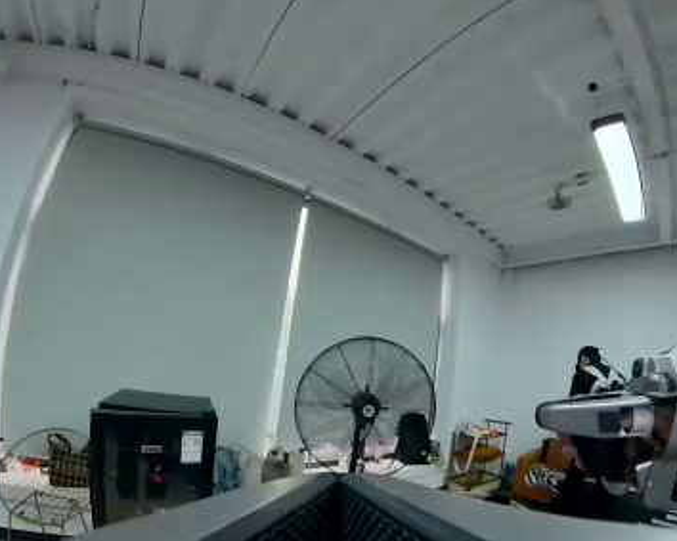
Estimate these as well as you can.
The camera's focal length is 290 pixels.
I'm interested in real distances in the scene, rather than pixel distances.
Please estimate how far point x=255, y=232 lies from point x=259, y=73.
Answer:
approx 1.03 meters
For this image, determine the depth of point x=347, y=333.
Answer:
I'd estimate 2.28 meters.
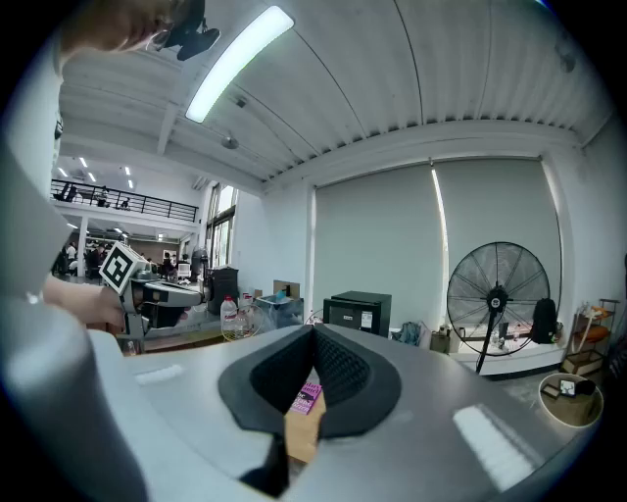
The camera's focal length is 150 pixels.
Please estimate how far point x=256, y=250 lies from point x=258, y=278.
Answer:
approx 0.57 meters
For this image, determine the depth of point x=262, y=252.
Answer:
I'd estimate 2.74 meters.
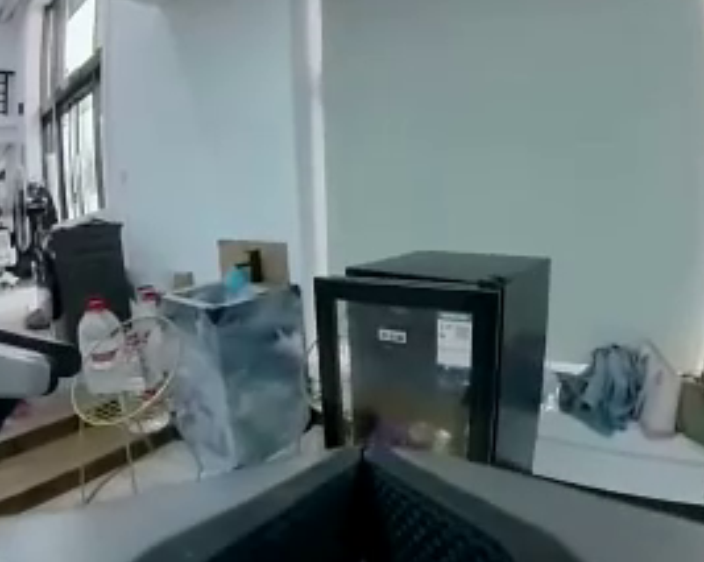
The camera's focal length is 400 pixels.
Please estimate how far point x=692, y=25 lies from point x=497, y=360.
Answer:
approx 1.39 meters
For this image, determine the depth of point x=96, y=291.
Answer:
I'd estimate 2.48 meters.
